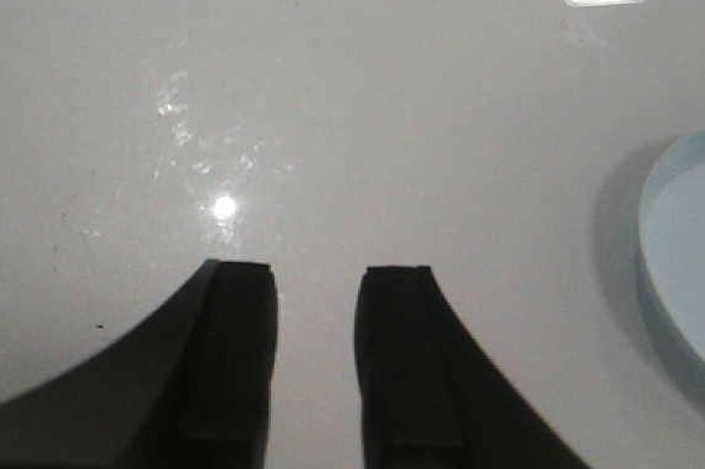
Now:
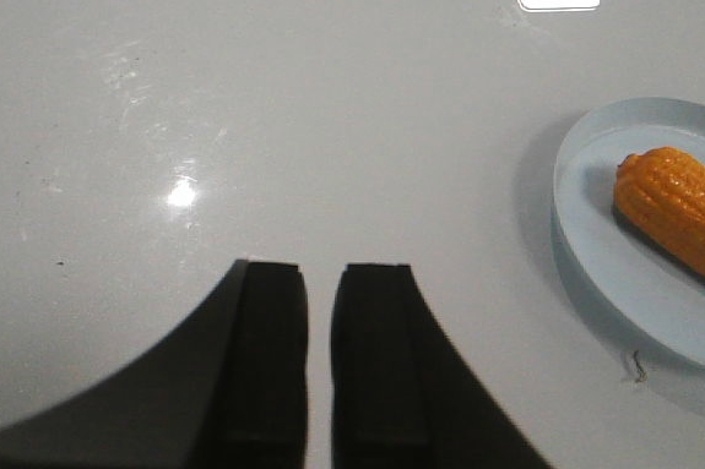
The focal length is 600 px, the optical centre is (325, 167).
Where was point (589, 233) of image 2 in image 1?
[680, 282]
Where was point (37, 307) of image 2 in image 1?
hidden
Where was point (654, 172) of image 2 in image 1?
out of view
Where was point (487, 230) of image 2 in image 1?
[563, 280]
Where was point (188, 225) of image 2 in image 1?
hidden
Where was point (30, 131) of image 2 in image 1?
[67, 180]
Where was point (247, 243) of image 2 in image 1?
[296, 299]
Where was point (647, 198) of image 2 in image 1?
out of view
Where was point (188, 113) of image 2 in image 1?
[230, 154]
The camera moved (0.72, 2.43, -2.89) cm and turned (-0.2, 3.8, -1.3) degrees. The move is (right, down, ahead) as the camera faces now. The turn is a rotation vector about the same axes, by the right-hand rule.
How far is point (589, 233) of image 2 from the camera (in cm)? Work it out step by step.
Same point in image 1: (680, 282)
Lens distortion: small
Without the rotation = (680, 282) rotated by (0.2, -3.8, 1.3) degrees = (625, 283)
Shift in y = 283 - 233 = 50 px
Pixels from centre = 283 - 167 = 116 px
Depth = (focal length * move down - pixels from centre * move ahead) / shift = (600 * 2.43 - 116 * (-2.89)) / 50 = (1458 - (-335.24)) / 50 = 1793.24 / 50 = 35.9 cm
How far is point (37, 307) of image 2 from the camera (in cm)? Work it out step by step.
Same point in image 1: hidden, so can't triangulate
Estimated depth ~ 31.0 cm
